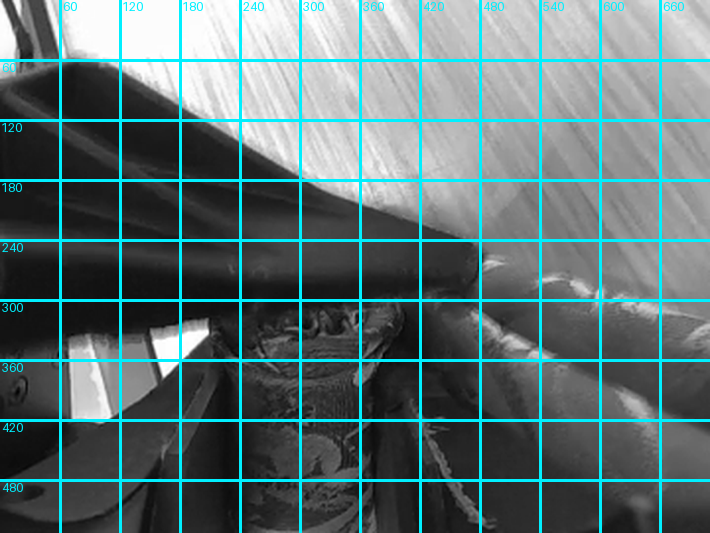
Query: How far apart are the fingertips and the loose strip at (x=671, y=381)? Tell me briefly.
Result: It measures 7.4 cm.
